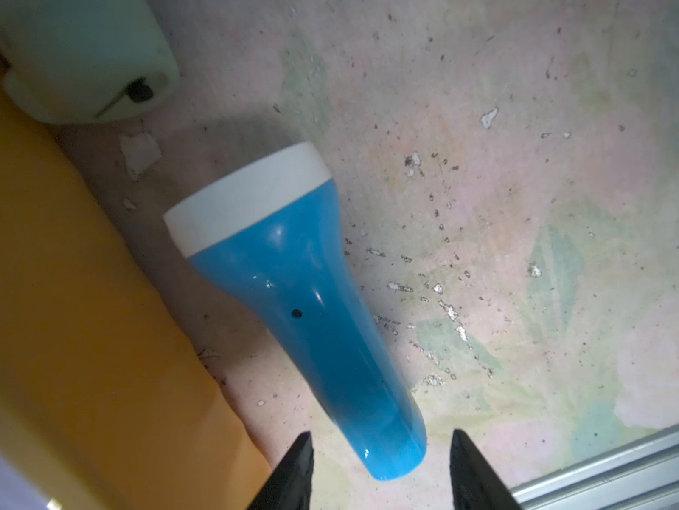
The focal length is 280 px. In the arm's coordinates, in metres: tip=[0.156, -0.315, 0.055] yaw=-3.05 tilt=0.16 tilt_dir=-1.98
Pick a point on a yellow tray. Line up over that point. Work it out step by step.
Yellow tray: pixel (71, 287)
Spot straight below the gripper: (380, 423)
Gap right in the image ≈ -0.082 m
Gap up in the image ≈ 0.052 m
Image right, in the arm's axes = (cos(yaw), sin(yaw)) = (cos(-3.05), sin(-3.05)) = (-0.996, -0.091)
Image up, in the arm's axes = (-sin(yaw), cos(yaw)) = (0.091, -0.996)
Move = gap right · image right + gap up · image up = -0.082 · (-0.996, -0.091) + 0.052 · (0.091, -0.996) = (0.086, -0.044) m
Target = tip + move = (0.156, -0.315) + (0.086, -0.044) = (0.242, -0.359) m
Distance to move = √(0.086² + (-0.044)²) = 0.097 m
Lined up to begin with (within 0.02 m)? 0.097 ≥ 0.02, so no
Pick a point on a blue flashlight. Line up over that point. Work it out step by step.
Blue flashlight: pixel (304, 309)
Spot straight below the gripper: (380, 423)
Gap right in the image ≈ -0.021 m
Gap up in the image ≈ 0.043 m
Image right, in the arm's axes = (cos(yaw), sin(yaw)) = (cos(-3.05), sin(-3.05)) = (-0.996, -0.091)
Image up, in the arm's axes = (-sin(yaw), cos(yaw)) = (0.091, -0.996)
Move = gap right · image right + gap up · image up = -0.021 · (-0.996, -0.091) + 0.043 · (0.091, -0.996) = (0.025, -0.041) m
Target = tip + move = (0.156, -0.315) + (0.025, -0.041) = (0.181, -0.356) m
Distance to move = √(0.025² + (-0.041)²) = 0.048 m
Lined up to begin with (within 0.02 m)? 0.048 ≥ 0.02, so no
